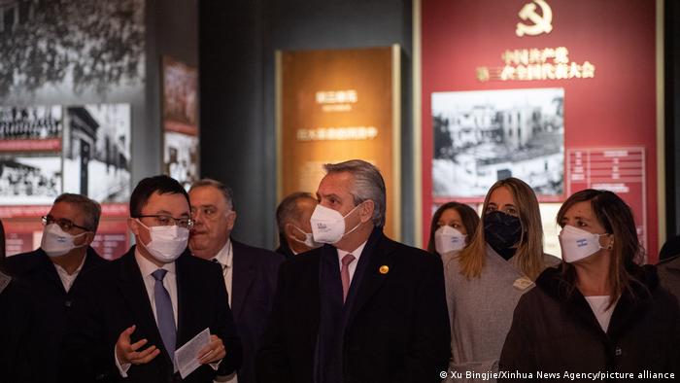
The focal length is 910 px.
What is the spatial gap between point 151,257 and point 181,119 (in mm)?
4507

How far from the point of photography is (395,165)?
8.34m

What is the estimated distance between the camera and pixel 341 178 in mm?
3738

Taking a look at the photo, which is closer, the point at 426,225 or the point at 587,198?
the point at 587,198

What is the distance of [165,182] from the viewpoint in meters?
3.68

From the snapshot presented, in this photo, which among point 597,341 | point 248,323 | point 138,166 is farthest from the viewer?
point 138,166

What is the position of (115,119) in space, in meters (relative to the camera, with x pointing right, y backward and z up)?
(-1.85, -7.46, 0.60)

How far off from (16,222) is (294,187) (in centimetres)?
253

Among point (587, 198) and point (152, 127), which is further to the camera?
point (152, 127)

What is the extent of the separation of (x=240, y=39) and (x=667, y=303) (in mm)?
6363

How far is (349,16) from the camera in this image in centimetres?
885

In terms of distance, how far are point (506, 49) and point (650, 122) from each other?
144 cm

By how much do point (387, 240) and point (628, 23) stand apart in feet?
17.2

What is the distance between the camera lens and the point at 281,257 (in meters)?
4.91

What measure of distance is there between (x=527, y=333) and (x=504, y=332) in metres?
0.42

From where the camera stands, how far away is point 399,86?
837 cm

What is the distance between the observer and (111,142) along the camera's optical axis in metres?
7.46

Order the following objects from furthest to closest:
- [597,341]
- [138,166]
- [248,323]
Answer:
[138,166]
[248,323]
[597,341]

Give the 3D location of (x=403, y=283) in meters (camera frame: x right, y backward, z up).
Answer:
(0.25, -3.52, -0.36)

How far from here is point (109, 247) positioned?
7.55 m

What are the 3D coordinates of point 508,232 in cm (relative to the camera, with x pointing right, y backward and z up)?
(79, -423, -19)

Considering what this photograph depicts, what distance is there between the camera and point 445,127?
8391mm

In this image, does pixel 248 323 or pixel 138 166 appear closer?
pixel 248 323
